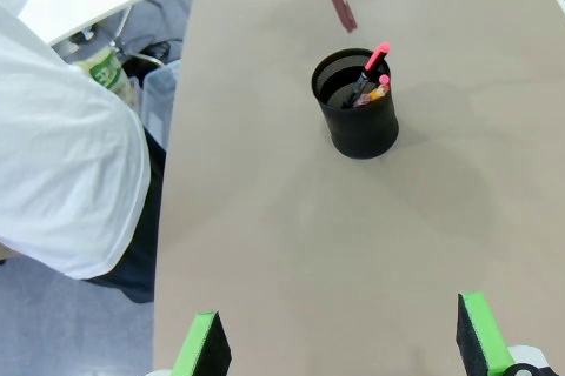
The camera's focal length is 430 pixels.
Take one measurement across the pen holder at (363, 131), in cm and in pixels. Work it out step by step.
True size ≈ 12.7 cm
Edges: (336, 52), (378, 156)
Apparent size = √((378 - 336)² + (156 - 52)²) = 112 px
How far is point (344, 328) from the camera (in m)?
0.423
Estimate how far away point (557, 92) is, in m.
0.478
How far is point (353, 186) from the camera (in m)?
0.486
